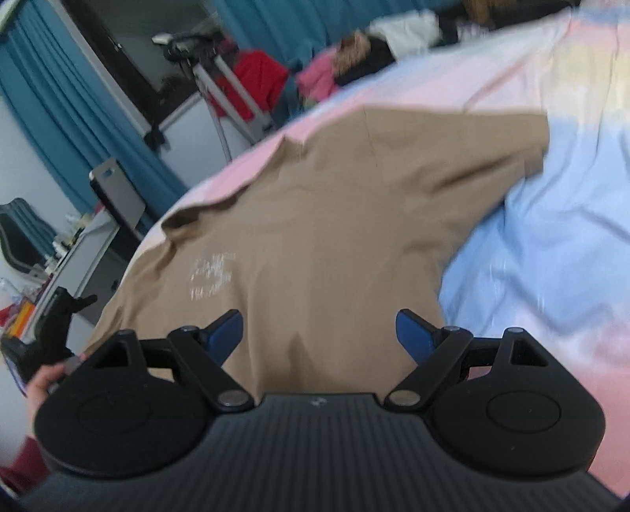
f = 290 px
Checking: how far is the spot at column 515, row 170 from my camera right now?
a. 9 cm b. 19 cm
b

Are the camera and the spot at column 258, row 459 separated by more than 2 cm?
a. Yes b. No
a

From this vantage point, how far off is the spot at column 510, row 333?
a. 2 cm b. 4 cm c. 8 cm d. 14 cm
c

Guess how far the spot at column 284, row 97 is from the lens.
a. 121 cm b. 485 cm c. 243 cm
a

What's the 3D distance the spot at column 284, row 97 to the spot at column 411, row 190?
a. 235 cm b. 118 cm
b

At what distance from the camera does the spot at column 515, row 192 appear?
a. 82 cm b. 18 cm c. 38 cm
b

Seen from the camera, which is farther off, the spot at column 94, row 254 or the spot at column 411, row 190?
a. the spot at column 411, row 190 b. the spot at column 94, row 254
b

